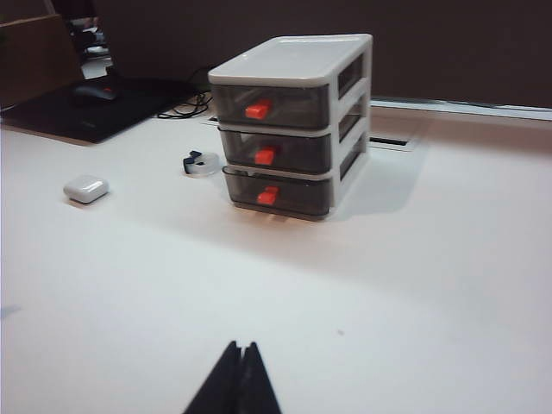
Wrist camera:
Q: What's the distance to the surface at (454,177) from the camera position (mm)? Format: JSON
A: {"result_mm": 485}
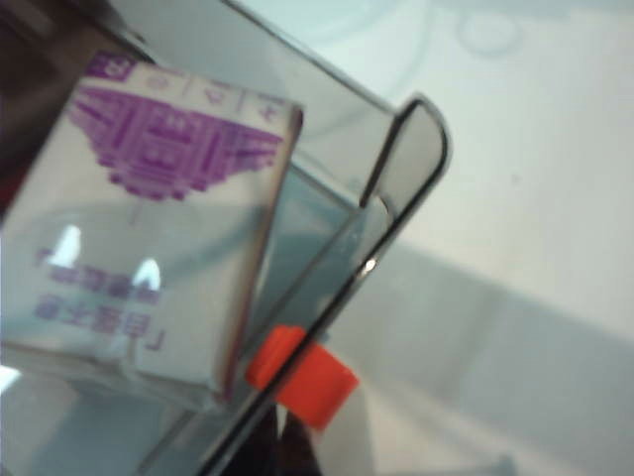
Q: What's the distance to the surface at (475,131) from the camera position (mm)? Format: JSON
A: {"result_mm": 242}
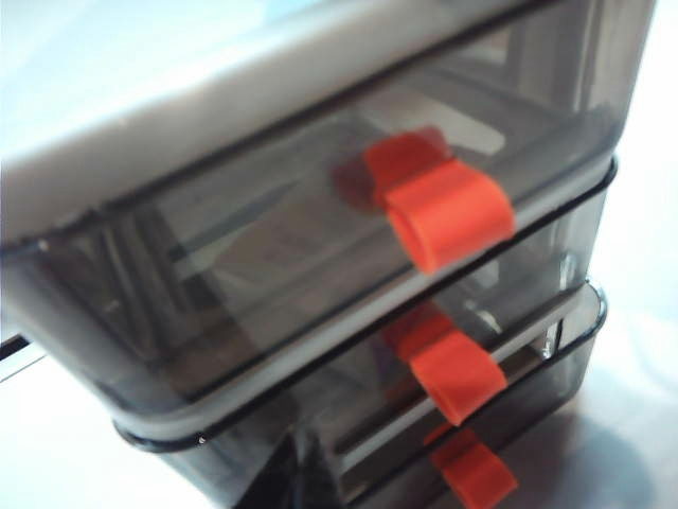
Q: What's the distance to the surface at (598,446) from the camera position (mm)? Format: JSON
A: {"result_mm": 170}
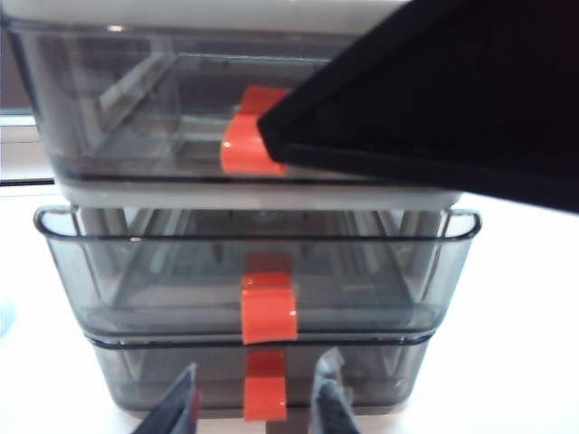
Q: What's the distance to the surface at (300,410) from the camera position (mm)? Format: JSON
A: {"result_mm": 182}
